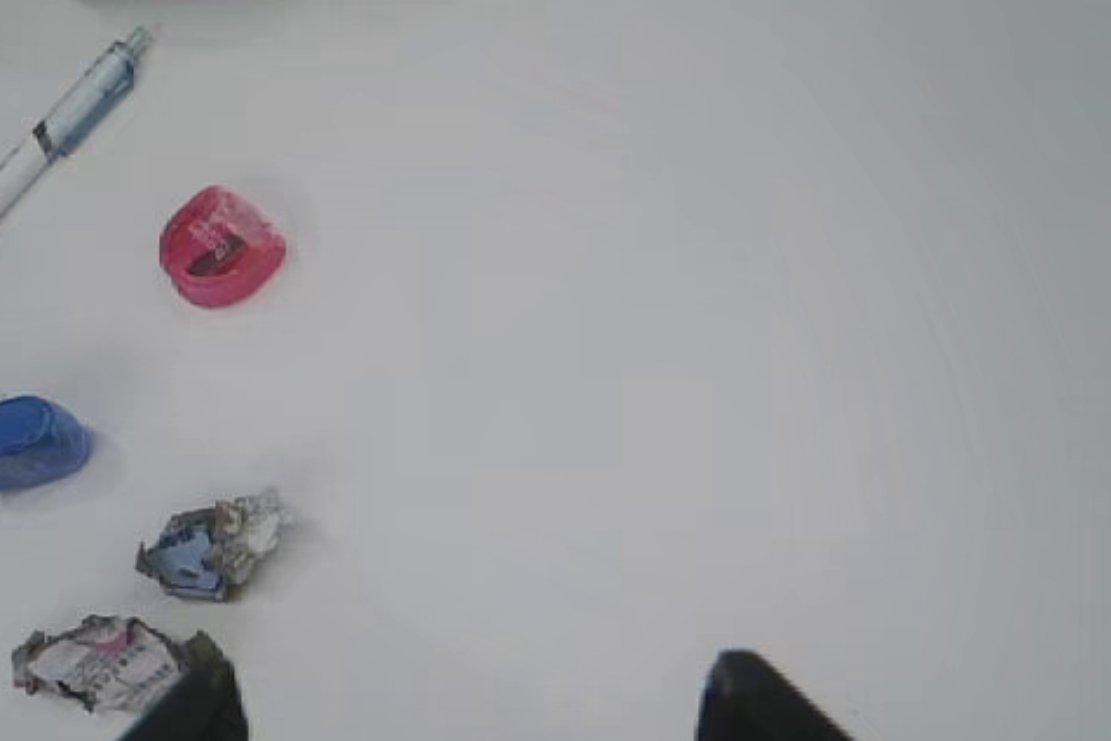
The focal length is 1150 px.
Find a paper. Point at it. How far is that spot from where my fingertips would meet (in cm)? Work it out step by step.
Where the fingertips would meet: at (463, 689), depth ≈ 12.1 cm
Paper: at (97, 662), depth ≈ 35.8 cm
Forward = object depth - fingertip depth = 35.8 - 12.1 = 23.7 cm
Right of the fingertips ≈ -11.6 cm
Down from the fingertips ≈ 4.1 cm
Straight-line distance = sqrt(forward^2 + right^2 + down^2) = sqrt(23.7^2 + (-11.6)^2 + 4.1^2) = 26.7 cm
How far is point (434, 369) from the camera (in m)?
0.412
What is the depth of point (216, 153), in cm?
44.3
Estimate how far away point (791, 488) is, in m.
0.394
